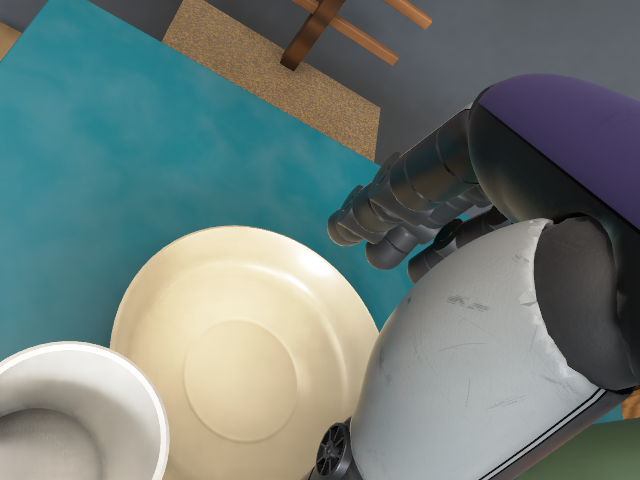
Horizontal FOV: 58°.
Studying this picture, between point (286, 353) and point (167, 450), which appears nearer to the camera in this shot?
point (167, 450)

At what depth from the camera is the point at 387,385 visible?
14.4cm

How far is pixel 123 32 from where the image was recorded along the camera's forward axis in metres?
0.499

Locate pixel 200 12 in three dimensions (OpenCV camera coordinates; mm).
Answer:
(-208, -396, 1000)

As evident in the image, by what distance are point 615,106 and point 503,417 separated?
81 mm

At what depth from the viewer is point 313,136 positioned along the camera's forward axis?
22.36 inches

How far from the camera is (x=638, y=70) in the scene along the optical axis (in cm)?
121.8

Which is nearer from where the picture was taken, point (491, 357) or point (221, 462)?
point (491, 357)

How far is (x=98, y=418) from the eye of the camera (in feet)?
1.038

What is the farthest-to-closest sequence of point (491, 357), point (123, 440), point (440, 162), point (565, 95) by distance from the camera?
point (123, 440) → point (440, 162) → point (565, 95) → point (491, 357)

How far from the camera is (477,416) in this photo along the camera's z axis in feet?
0.424

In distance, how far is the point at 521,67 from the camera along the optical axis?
125.2 cm

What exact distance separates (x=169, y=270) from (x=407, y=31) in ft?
3.283

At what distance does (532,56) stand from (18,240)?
1.144 metres

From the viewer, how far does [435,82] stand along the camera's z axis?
1.315 metres

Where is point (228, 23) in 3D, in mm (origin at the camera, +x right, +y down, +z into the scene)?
(-163, -387, 1026)

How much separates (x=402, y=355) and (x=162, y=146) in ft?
1.220

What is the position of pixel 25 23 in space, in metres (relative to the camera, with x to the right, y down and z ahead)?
(-0.690, -0.507, 1.347)

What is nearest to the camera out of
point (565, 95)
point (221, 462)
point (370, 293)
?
point (565, 95)

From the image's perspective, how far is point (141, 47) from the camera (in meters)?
0.502

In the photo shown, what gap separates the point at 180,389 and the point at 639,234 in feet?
1.044

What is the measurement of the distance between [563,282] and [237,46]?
97.7 cm

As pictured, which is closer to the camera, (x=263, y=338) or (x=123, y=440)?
(x=123, y=440)
